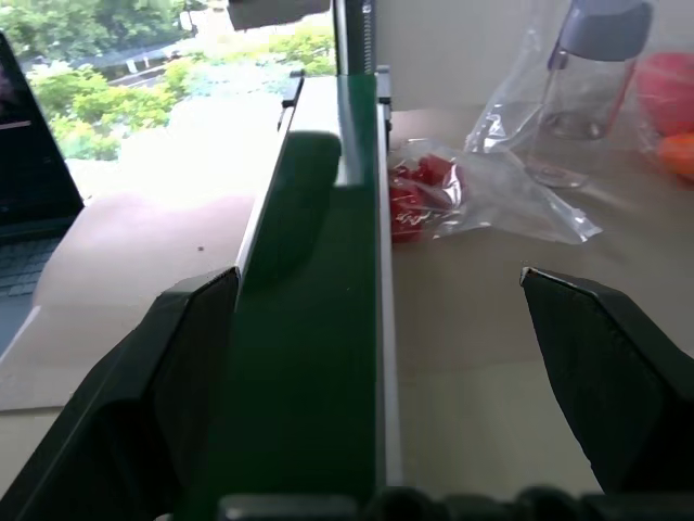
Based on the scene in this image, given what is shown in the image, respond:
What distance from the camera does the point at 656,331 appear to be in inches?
2.67

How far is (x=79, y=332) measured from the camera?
0.296 m

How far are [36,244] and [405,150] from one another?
42.6 centimetres

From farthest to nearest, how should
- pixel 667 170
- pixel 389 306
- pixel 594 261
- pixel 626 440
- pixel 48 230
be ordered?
pixel 48 230
pixel 667 170
pixel 594 261
pixel 389 306
pixel 626 440

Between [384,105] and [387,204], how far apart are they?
6.76 inches

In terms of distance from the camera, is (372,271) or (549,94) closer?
(372,271)

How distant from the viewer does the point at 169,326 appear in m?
0.068

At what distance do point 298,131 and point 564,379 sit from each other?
33.4 centimetres

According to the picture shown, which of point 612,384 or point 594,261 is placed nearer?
point 612,384

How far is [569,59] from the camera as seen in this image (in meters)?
0.342

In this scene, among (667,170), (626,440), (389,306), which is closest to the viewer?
(626,440)

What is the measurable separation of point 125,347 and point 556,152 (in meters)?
0.410

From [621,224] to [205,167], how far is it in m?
0.401

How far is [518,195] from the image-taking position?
14.91 inches

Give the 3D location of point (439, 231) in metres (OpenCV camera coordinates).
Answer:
(0.075, -0.024, 0.346)

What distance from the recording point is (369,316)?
8.23 inches

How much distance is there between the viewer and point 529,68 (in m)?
0.436

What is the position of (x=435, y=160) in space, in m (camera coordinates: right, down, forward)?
(0.079, -0.090, 0.377)

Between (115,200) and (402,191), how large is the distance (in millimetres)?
287

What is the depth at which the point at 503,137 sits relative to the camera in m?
0.429

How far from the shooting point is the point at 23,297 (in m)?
0.407

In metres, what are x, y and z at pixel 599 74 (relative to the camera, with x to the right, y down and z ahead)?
(0.201, -0.149, 0.334)
